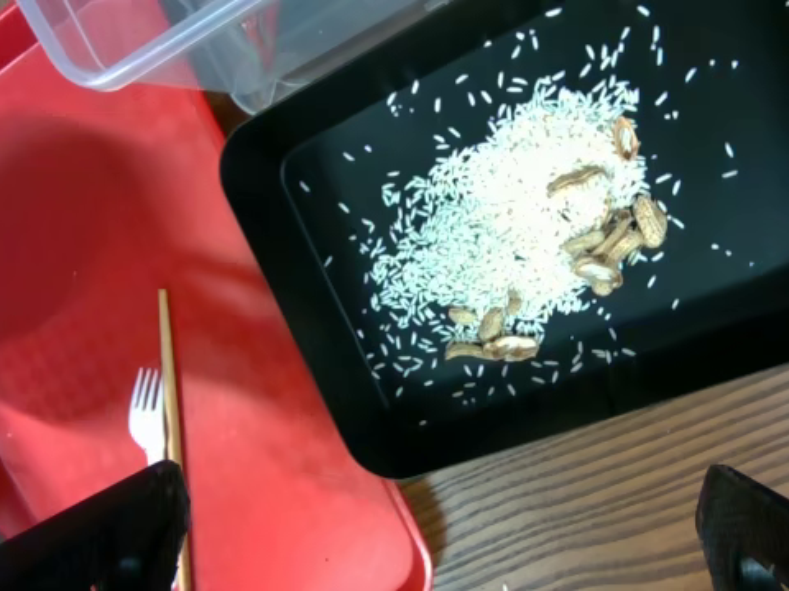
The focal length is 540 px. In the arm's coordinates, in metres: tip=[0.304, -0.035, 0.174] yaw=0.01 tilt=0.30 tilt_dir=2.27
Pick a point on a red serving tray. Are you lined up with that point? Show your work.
Red serving tray: at (76, 215)
Spot straight below the gripper: (513, 294)
Gap right in the picture ≈ -0.262 m
Gap up in the picture ≈ 0.035 m
Picture right, in the arm's axes = (cos(yaw), sin(yaw)) = (cos(0.01), sin(0.01)) = (1.000, 0.010)
Picture up, in the arm's axes = (-sin(yaw), cos(yaw)) = (-0.010, 1.000)
Move = gap right · picture right + gap up · picture up = -0.262 · (1.000, 0.010) + 0.035 · (-0.010, 1.000) = (-0.262, 0.032) m
Target = tip + move = (0.304, -0.035) + (-0.262, 0.032) = (0.042, -0.003) m
Length of the move = √((-0.262)² + 0.032²) = 0.264 m
Lined up (within 0.02 m)? 0.264 ≥ 0.02, so no
